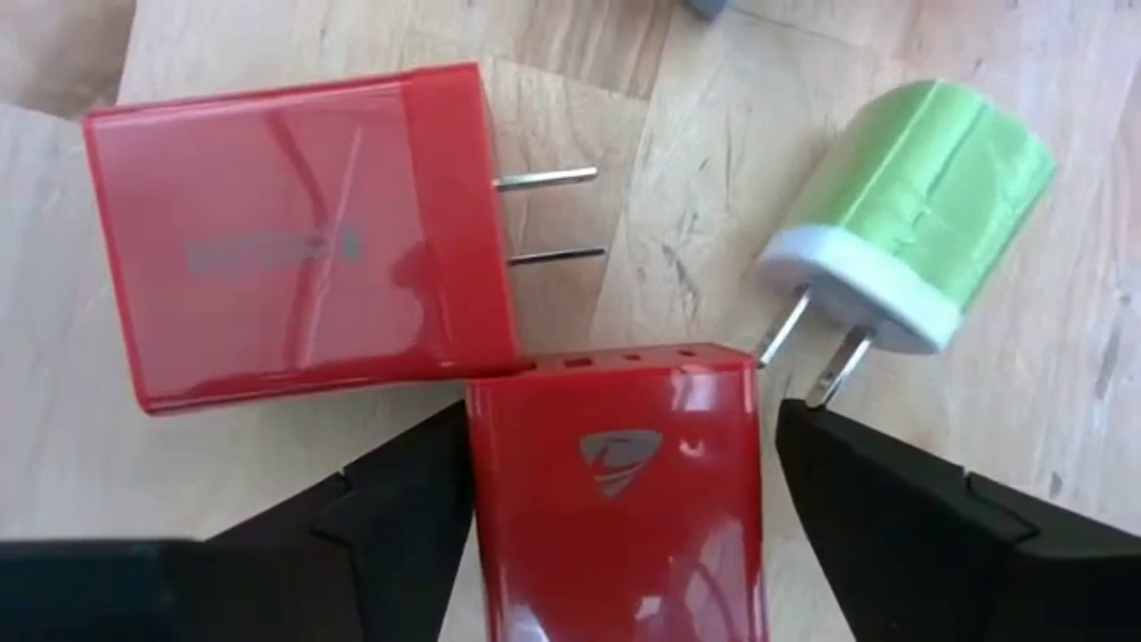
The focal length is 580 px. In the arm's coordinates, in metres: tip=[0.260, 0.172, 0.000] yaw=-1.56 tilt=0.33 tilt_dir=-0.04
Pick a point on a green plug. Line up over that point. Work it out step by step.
Green plug: at (910, 197)
Where the gripper would land: (628, 421)
Gap right in the image ≈ 0.041 m
Gap up in the image ≈ 0.039 m
Image right, in the arm's axes = (cos(yaw), sin(yaw)) = (cos(-1.56), sin(-1.56)) = (0.011, -1.000)
Image up, in the arm's axes = (-sin(yaw), cos(yaw)) = (1.000, 0.011)
Move = gap right × image right + gap up × image up = 0.041 × (0.011, -1.000) + 0.039 × (1.000, 0.011) = (0.039, -0.041) m
Target = tip + move = (0.260, 0.172) + (0.039, -0.041) = (0.299, 0.131) m
Length of the move = √(0.039² + (-0.041)²) = 0.057 m
Lined up already (within 0.02 m)? 0.057 ≥ 0.02, so no
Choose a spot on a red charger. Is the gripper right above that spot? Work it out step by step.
Red charger: at (614, 491)
Where the gripper would land: (628, 421)
Gap right in the image ≈ -0.005 m
Gap up in the image ≈ -0.005 m
Image right, in the arm's axes = (cos(yaw), sin(yaw)) = (cos(-1.56), sin(-1.56)) = (0.011, -1.000)
Image up, in the arm's axes = (-sin(yaw), cos(yaw)) = (1.000, 0.011)
Move = gap right × image right + gap up × image up = -0.005 × (0.011, -1.000) + (-0.005) × (1.000, 0.011) = (-0.005, 0.005) m
Target = tip + move = (0.260, 0.172) + (-0.005, 0.005) = (0.255, 0.177) m
Length of the move = √((-0.005)² + 0.005²) = 0.007 m
Lined up (within 0.02 m)? 0.007 < 0.02, so yes
